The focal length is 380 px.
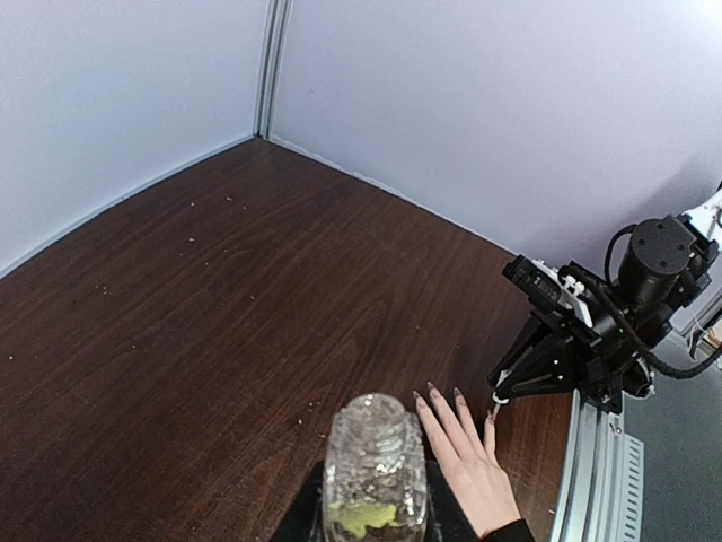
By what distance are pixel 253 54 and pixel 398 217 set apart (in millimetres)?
437

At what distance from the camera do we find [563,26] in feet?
1.449

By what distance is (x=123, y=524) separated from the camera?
0.220 metres

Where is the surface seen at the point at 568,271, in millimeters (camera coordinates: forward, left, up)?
(291, -167, 10)

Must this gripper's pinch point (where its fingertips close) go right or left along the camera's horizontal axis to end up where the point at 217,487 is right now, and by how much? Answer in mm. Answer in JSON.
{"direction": "left", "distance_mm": 130}

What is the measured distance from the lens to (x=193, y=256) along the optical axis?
0.453 metres

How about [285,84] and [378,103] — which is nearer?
[378,103]

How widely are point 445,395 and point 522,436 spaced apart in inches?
3.99

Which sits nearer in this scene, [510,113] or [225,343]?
[225,343]

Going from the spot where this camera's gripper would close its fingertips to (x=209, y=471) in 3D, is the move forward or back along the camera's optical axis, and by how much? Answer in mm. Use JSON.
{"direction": "forward", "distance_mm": 185}

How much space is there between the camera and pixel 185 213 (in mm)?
509

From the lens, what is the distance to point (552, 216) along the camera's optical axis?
61.9 centimetres

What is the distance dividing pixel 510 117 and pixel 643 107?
22.8 cm

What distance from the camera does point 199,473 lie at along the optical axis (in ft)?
0.898

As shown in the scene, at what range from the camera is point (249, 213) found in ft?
1.782

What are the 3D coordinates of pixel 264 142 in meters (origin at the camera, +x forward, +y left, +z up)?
(0.727, 0.218, 0.288)

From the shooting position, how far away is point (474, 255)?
60.1 cm

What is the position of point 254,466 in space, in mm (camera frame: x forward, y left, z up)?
(293, 100, -159)

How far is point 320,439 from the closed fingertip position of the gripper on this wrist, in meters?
0.256

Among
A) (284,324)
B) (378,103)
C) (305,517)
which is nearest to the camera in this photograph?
(305,517)

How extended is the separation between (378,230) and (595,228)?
1.274 feet

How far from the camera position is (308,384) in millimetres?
368

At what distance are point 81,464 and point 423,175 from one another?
2.218 ft

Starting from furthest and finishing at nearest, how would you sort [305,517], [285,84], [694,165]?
[285,84] > [694,165] > [305,517]

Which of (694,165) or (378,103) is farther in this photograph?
(378,103)

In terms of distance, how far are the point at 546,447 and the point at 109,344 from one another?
48.7 cm

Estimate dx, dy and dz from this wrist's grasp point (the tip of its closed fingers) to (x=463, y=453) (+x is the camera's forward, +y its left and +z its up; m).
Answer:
(0.228, -0.085, -0.105)
